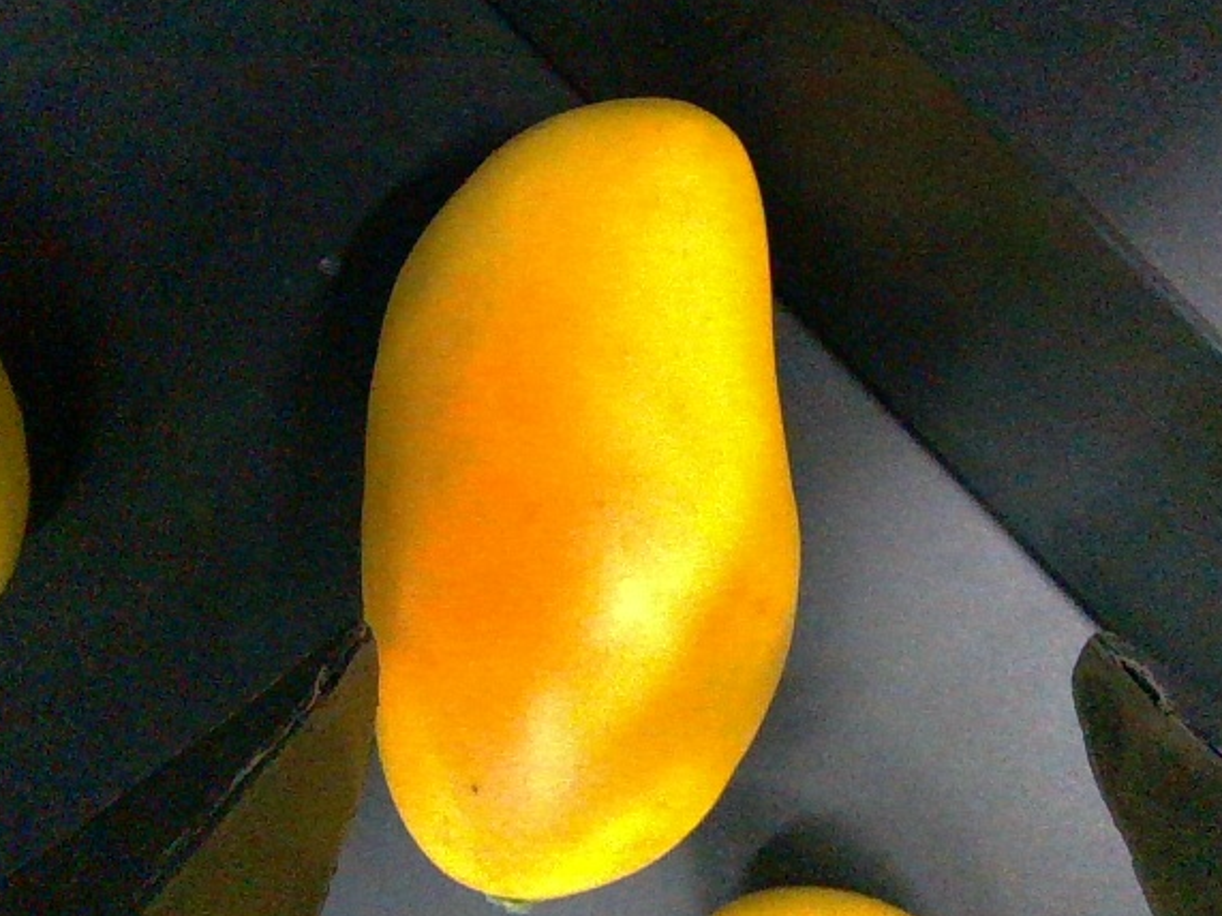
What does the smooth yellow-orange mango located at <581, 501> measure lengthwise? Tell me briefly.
The estimate for the length of the smooth yellow-orange mango located at <581, 501> is 105 mm.
